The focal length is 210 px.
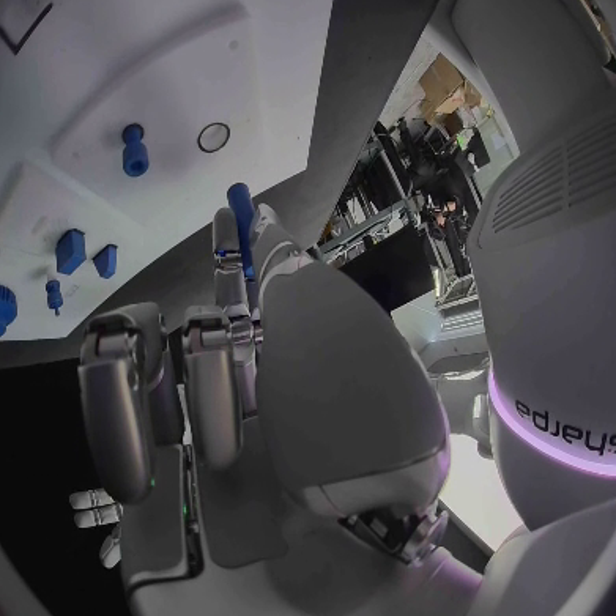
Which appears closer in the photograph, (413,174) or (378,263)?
(378,263)

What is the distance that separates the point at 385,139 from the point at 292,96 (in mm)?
1260

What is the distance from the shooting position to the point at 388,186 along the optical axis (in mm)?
1207

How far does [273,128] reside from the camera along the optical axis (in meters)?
0.138

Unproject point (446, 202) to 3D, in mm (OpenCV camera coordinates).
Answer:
(1734, -1009, 2164)

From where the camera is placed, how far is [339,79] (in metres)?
0.128

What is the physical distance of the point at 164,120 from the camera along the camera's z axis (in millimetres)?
79

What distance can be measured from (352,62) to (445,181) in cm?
284.1

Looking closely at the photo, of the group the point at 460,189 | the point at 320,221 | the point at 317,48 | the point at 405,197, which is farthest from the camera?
the point at 460,189

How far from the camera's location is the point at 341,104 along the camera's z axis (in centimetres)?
15.7

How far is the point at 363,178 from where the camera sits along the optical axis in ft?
4.259

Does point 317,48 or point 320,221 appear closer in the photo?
point 317,48

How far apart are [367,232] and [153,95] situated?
4.308 feet

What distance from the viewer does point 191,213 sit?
0.173 meters

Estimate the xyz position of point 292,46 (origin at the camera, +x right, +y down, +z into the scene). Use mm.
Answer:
(-8, -119, 83)

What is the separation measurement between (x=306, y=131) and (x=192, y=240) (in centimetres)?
16.2

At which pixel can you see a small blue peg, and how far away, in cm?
(240, 202), 12.6 cm

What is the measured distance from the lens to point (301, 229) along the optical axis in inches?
17.35
